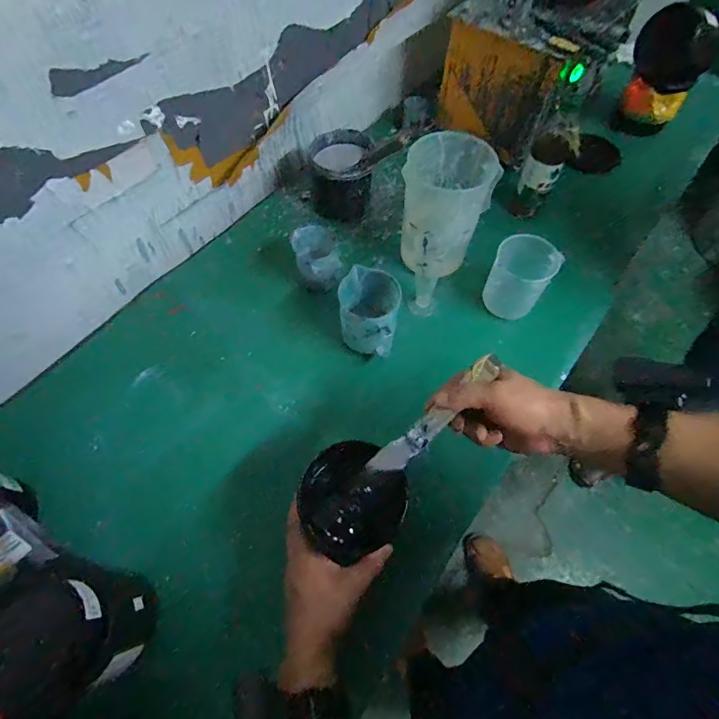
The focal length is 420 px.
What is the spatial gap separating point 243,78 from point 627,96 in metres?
0.85

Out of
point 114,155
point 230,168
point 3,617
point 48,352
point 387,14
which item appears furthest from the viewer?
point 387,14

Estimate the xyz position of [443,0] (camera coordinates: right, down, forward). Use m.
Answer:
(0.189, -0.807, 0.935)

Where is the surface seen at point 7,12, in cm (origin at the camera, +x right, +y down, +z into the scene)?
(-37.3, -36.8, 44.1)

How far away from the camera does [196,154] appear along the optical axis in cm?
70.3

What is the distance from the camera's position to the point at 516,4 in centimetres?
74.1

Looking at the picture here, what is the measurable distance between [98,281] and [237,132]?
0.35 meters

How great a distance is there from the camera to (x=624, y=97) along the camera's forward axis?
945 mm

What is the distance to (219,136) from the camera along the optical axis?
0.72 meters

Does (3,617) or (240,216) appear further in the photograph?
(240,216)

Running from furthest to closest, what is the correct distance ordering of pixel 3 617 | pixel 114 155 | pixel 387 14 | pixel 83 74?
1. pixel 387 14
2. pixel 114 155
3. pixel 83 74
4. pixel 3 617

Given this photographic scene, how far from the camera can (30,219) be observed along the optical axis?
568 millimetres

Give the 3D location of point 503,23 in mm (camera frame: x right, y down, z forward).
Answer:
(266, -619, 767)

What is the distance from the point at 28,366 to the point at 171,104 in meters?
0.48

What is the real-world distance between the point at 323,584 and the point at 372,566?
5.7 cm

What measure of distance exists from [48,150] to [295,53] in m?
0.44

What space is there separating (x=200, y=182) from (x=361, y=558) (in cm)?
66.8

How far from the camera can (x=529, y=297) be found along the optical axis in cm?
68.2

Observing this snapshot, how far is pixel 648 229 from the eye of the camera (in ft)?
2.80

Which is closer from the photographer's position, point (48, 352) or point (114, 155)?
point (114, 155)

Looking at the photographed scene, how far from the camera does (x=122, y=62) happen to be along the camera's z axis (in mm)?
546

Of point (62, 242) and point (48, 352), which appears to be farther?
point (48, 352)

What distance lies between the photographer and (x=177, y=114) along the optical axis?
64.2 centimetres
